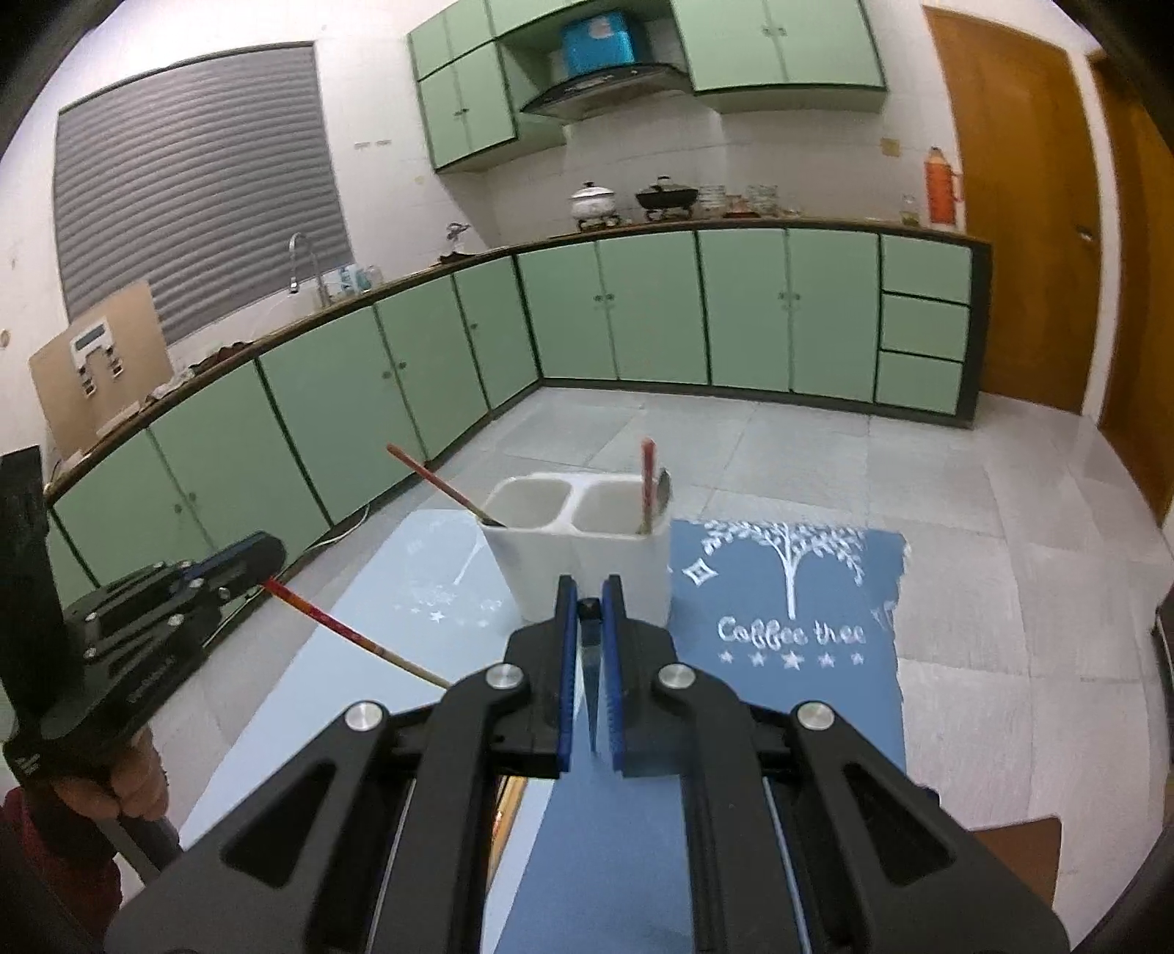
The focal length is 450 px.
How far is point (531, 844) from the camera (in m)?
0.230
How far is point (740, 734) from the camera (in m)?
0.059
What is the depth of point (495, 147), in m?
1.819
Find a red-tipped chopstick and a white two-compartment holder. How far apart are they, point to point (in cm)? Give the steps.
Red-tipped chopstick: at (478, 511), depth ~ 35.4 cm
White two-compartment holder: at (577, 525), depth ~ 33.5 cm
Offset across the image ~ 8.0 cm
Depth offset = 35.4 - 33.5 = 1.9 cm
Total distance = sqrt(offset across the image**2 + depth offset**2) = sqrt(8.0**2 + 1.9**2) = 8.2 cm
